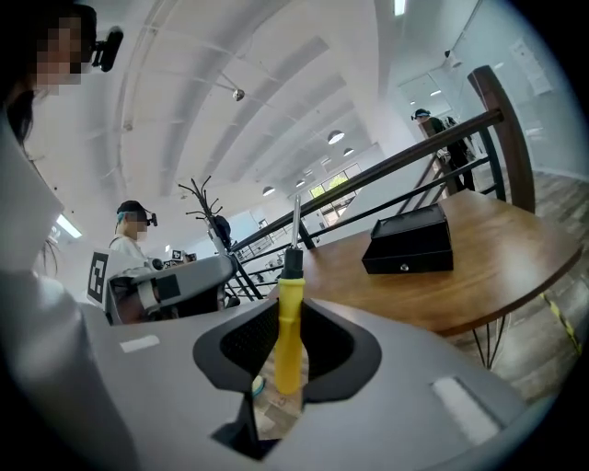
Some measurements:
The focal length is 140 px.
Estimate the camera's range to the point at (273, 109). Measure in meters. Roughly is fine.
about 2.90 m
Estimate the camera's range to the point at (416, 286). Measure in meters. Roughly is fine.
about 0.25 m
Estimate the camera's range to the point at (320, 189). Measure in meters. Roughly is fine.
about 6.32 m
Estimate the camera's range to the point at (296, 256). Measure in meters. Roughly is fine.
about 0.11 m
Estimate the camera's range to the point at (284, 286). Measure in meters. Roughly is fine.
about 0.11 m
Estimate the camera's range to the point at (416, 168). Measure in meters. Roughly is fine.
about 1.59 m
